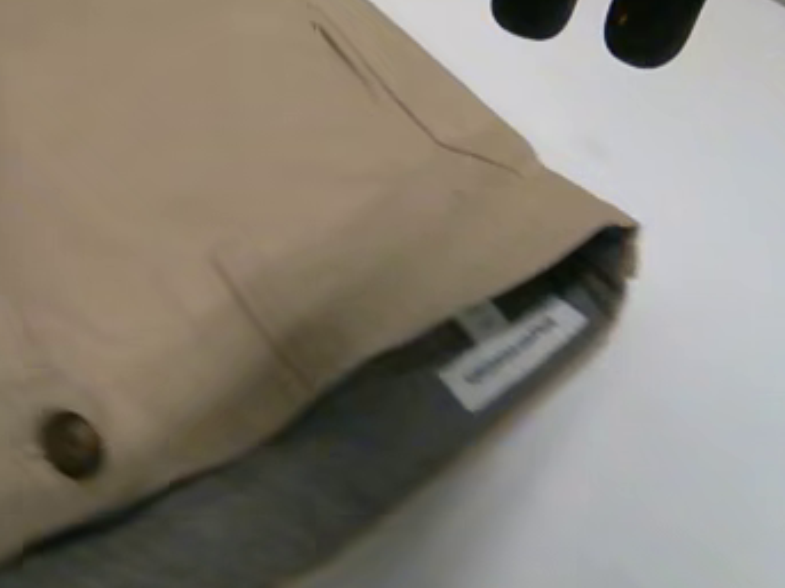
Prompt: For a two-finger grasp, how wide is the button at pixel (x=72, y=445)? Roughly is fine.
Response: 2 cm

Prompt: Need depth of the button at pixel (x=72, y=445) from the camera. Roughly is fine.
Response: 25 cm

